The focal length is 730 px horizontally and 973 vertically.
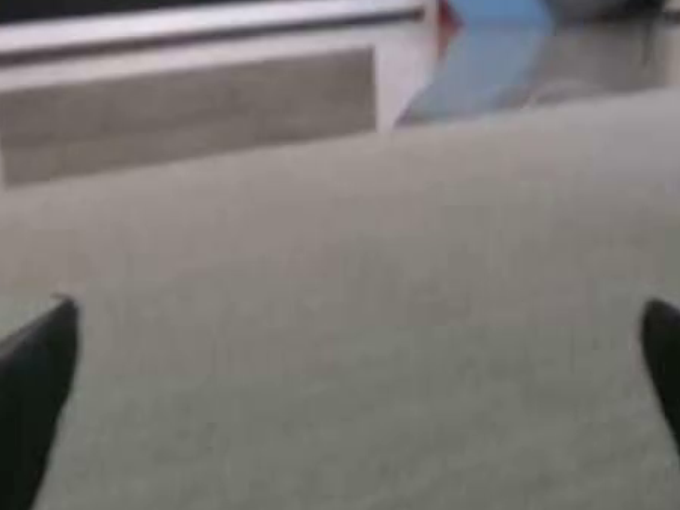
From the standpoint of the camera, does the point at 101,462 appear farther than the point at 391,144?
No

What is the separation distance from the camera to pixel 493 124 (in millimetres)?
2597

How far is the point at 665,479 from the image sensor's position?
0.880m

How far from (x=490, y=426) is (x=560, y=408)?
0.358ft

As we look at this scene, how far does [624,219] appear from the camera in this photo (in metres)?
1.725

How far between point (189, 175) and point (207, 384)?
1206mm

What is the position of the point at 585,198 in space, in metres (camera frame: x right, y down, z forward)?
(0.624, -0.104, 1.881)

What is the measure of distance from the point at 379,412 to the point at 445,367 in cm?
15.8

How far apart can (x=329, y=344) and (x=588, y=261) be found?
1.982 ft

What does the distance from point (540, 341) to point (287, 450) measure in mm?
476

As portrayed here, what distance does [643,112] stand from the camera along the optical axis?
2.725m

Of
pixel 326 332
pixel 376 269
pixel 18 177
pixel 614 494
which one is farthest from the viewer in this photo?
pixel 18 177

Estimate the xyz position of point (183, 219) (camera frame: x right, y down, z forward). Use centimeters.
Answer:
(-42.0, -6.9, 192.3)

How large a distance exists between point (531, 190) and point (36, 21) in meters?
3.460

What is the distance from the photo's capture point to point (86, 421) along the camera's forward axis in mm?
1074

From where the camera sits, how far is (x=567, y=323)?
1267 millimetres

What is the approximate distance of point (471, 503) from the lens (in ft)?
2.834

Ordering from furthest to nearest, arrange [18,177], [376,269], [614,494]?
[18,177]
[376,269]
[614,494]

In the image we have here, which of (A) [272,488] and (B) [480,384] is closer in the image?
(A) [272,488]

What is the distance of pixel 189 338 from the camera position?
130.3 centimetres

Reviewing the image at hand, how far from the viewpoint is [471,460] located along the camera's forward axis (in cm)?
93.6

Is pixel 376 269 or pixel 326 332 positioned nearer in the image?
pixel 326 332

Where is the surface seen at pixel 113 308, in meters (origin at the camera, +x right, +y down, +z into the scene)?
(-0.459, 0.082, 1.441)
